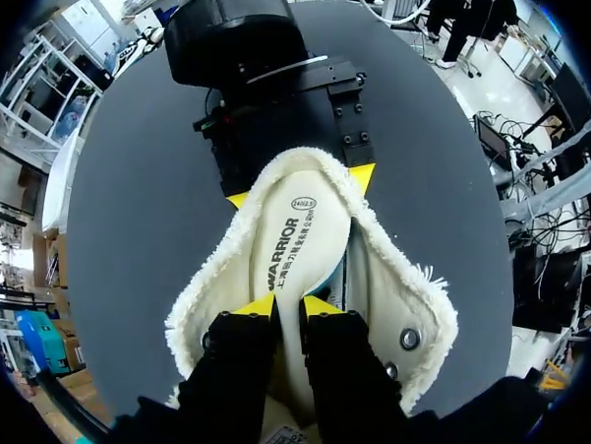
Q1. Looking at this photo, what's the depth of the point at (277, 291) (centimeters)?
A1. Close to 10.6 cm.

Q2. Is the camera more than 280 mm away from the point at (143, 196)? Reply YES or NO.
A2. NO.

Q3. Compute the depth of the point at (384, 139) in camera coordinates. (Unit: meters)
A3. The point at (384, 139) sits about 0.183 m away.

